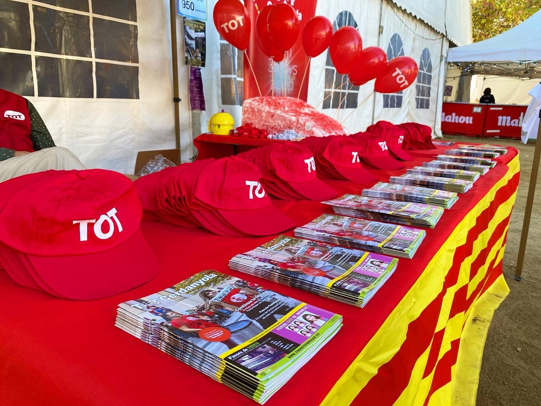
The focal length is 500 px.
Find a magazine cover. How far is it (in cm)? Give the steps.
Position in the image: (237, 328)
Edges: (120, 303), (318, 347)
Size in the image = sqrt((318 - 120)^2 + (347 - 303)^2) = 203 px
Actual size ≈ 23.8 cm
Depth = focal length * actual size / size in the image = 500 * 23.8 / 203 = 58.6 cm
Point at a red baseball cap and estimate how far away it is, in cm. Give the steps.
Position in the image: (239, 197)
Edges: (204, 168), (281, 231)
Size in the image = sqrt((281 - 204)^2 + (231 - 168)^2) = 99 px
Actual size ≈ 17.7 cm
Depth = focal length * actual size / size in the image = 500 * 17.7 / 99 = 89.4 cm
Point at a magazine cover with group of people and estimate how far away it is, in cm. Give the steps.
Position in the image: (318, 268)
Edges: (234, 256), (387, 277)
Size in the image = sqrt((387 - 234)^2 + (277 - 256)^2) = 154 px
Actual size ≈ 22.4 cm
Depth = focal length * actual size / size in the image = 500 * 22.4 / 154 = 72.7 cm
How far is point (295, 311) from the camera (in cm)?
60.6
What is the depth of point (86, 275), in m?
0.657
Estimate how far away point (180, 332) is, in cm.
56.3
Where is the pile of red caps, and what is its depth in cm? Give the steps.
Position in the image: (212, 197)
Edges: (135, 183), (293, 223)
Size in the image = sqrt((293 - 135)^2 + (223 - 183)^2) = 163 px
Actual size ≈ 29.3 cm
Depth = focal length * actual size / size in the image = 500 * 29.3 / 163 = 89.9 cm
